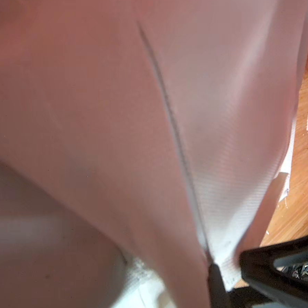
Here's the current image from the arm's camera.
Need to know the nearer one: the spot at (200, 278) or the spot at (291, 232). Closer: the spot at (200, 278)
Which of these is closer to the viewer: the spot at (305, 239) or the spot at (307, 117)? The nearer one is the spot at (305, 239).
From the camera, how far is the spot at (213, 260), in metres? About 0.109 m from the camera.
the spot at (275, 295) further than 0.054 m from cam Yes
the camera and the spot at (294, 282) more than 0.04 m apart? Yes
